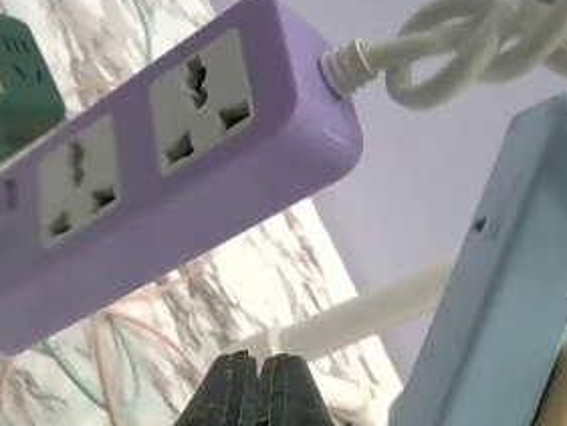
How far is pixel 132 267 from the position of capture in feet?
0.78

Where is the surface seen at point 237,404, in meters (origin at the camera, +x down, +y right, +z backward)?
(0.027, -0.007, -0.111)

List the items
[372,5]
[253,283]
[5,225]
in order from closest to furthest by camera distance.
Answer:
[5,225] → [253,283] → [372,5]

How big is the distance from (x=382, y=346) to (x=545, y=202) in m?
0.60

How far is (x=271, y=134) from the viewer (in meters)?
0.20

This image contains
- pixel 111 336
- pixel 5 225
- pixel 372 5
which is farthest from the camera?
pixel 372 5

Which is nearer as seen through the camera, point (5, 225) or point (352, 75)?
point (352, 75)

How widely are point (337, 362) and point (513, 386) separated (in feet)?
1.51

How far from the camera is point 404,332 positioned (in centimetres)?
82.1

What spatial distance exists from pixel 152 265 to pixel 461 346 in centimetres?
9.5

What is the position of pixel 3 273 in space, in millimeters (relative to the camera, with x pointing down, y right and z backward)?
(19, -89, -251)

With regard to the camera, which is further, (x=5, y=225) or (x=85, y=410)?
(x=85, y=410)

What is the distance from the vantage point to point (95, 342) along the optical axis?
1.322 ft

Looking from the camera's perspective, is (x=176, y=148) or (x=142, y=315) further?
(x=142, y=315)

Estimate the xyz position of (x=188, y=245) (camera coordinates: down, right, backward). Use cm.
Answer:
(1.0, -2.8, -23.2)

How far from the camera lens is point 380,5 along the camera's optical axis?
0.80 meters

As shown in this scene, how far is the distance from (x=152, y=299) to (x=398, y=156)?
0.41 m

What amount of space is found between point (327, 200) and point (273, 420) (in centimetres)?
74.0

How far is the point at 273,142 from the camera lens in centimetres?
20.1

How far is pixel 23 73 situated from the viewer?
35.5cm

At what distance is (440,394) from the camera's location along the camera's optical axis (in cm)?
22.8

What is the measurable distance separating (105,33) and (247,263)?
19.9 cm

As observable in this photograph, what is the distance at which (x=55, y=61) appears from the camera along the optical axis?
1.658ft
